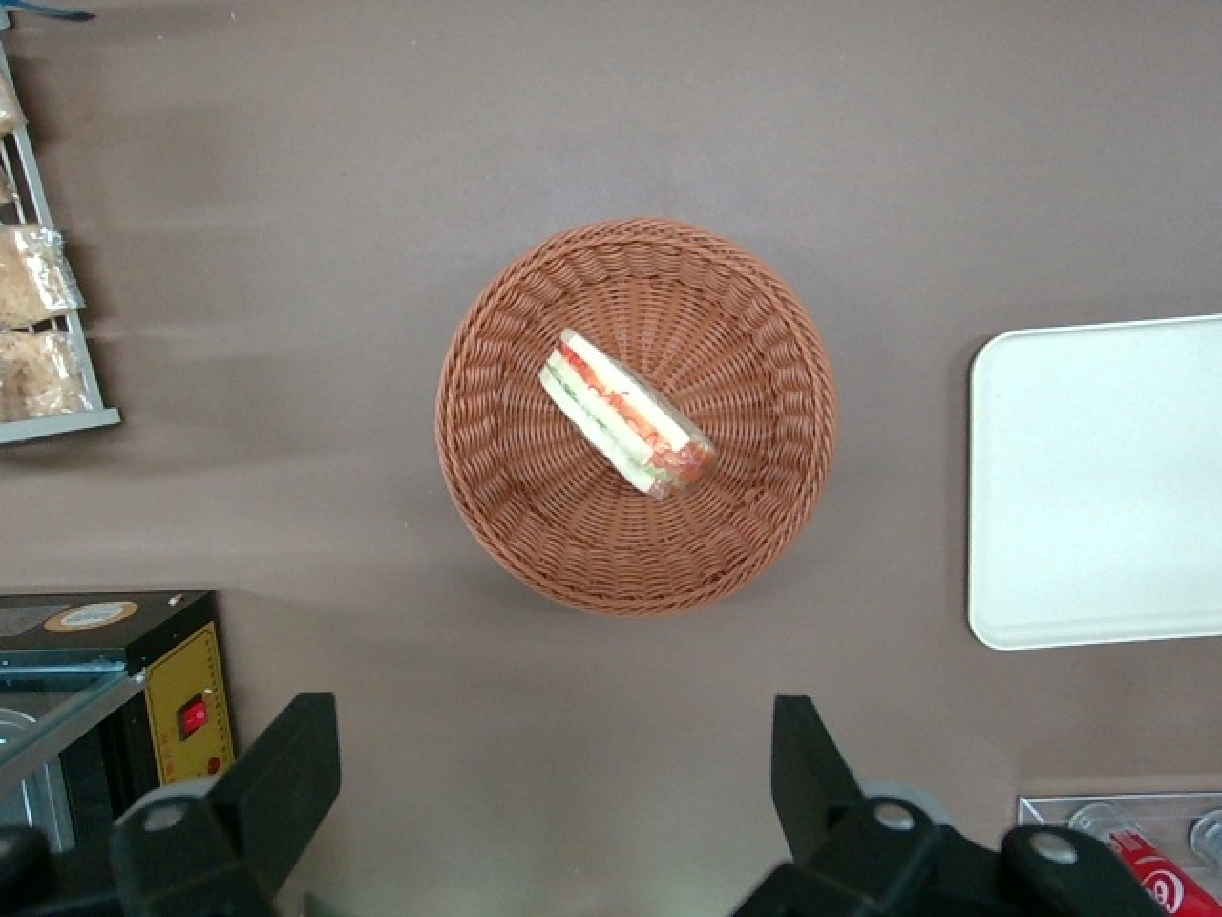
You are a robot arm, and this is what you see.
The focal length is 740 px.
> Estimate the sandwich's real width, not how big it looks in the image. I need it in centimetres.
5.4
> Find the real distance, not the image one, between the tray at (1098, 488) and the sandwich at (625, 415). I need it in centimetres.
40.5
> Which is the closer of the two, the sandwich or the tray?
sandwich
